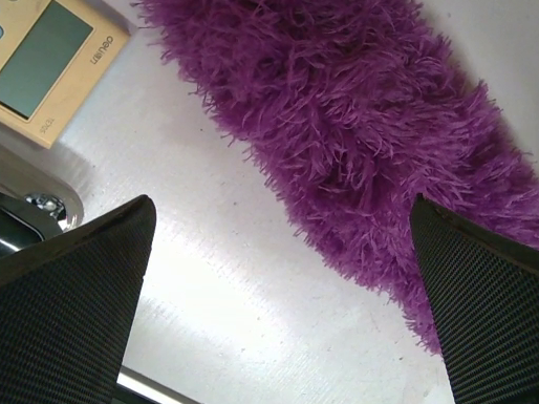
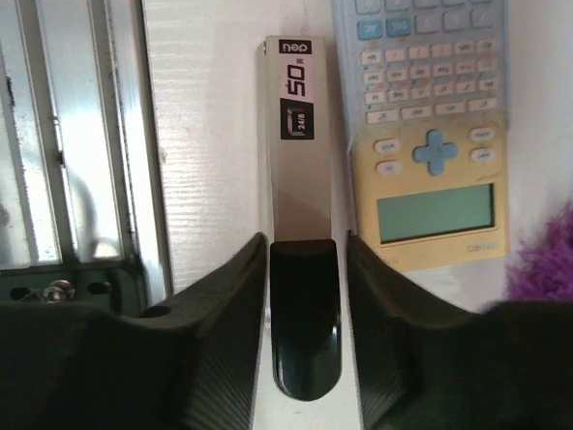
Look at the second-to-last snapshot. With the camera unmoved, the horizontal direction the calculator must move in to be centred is right.
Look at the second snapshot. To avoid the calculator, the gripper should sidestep left.
